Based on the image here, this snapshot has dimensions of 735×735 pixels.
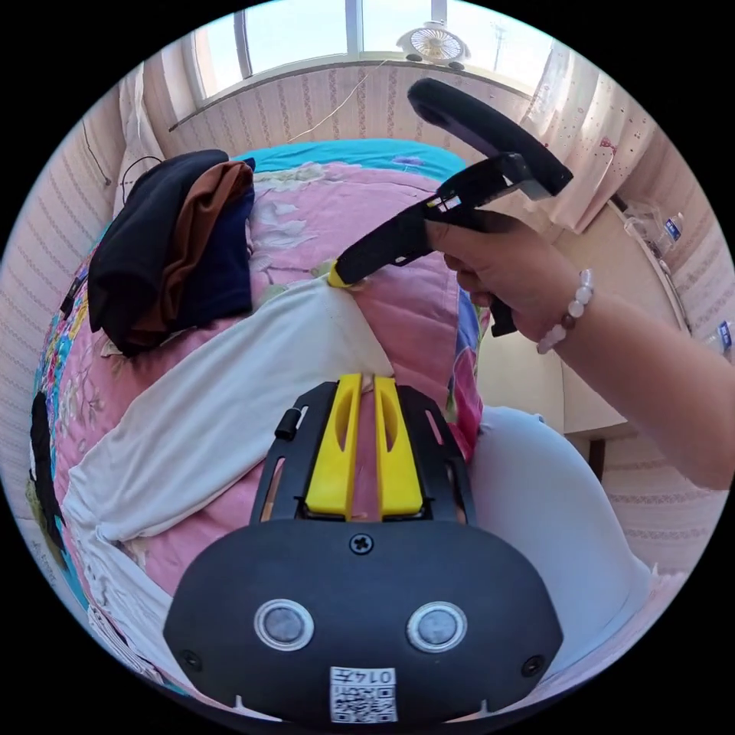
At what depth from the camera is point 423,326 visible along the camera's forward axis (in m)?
0.220

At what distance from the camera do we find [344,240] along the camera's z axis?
0.834 feet

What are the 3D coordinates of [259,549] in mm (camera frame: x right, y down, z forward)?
(-29, 46, 42)

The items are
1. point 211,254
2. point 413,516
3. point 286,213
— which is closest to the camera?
point 413,516

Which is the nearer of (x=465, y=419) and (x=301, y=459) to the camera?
(x=301, y=459)

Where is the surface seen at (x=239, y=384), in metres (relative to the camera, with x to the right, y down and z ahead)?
(-0.130, 0.009, 0.193)

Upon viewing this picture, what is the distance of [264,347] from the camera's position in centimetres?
20.5

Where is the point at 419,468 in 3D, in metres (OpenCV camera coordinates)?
(0.018, 0.034, 0.072)

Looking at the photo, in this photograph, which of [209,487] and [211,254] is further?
[211,254]

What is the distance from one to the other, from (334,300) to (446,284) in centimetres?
13.5

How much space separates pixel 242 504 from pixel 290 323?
0.182 meters

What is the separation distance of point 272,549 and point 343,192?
0.451m

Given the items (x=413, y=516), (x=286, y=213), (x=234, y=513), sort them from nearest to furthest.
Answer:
1. (x=413, y=516)
2. (x=234, y=513)
3. (x=286, y=213)

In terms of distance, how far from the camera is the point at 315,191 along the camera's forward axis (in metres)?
0.306

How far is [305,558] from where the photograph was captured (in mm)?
41

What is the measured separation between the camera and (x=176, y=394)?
18.6 cm

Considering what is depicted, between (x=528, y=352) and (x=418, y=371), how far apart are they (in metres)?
1.046

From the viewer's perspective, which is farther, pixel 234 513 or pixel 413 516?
pixel 234 513

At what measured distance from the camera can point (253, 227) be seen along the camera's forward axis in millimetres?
267

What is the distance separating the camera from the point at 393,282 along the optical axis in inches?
9.11

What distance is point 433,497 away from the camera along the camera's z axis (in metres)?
0.062

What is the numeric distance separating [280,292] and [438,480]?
242 millimetres

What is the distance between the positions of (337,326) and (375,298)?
5.3cm
